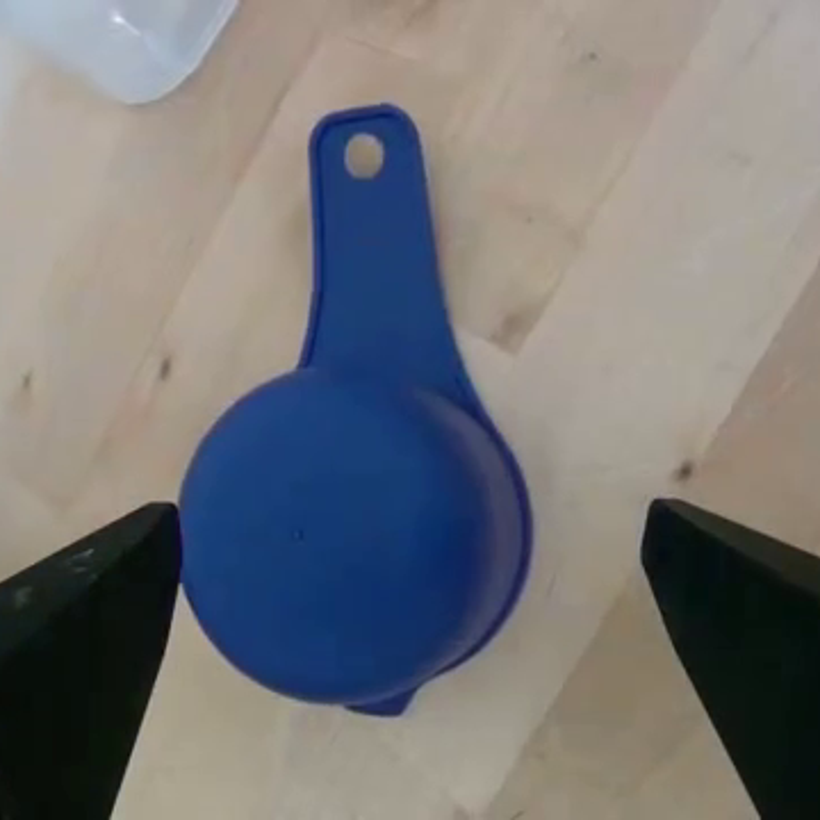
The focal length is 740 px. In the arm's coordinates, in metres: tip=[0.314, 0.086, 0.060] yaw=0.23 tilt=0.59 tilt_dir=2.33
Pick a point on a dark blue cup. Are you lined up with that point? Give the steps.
Dark blue cup: at (354, 536)
Going straight down, the gripper lands at: (460, 542)
Offset right in the picture ≈ -0.019 m
Offset up in the picture ≈ 0.001 m
Picture right, in the arm's axes = (cos(yaw), sin(yaw)) = (cos(0.23), sin(0.23)) = (0.974, 0.228)
Picture up, in the arm's axes = (-sin(yaw), cos(yaw)) = (-0.228, 0.974)
Move = offset right × picture right + offset up × picture up = -0.019 × (0.974, 0.228) + 0.001 × (-0.228, 0.974) = (-0.019, -0.003) m
New position = tip + move = (0.314, 0.086) + (-0.019, -0.003) = (0.295, 0.083) m
Length of the move = √((-0.019)² + (-0.003)²) = 0.019 m
Lined up (within 0.02 m)? 0.019 < 0.02, so yes
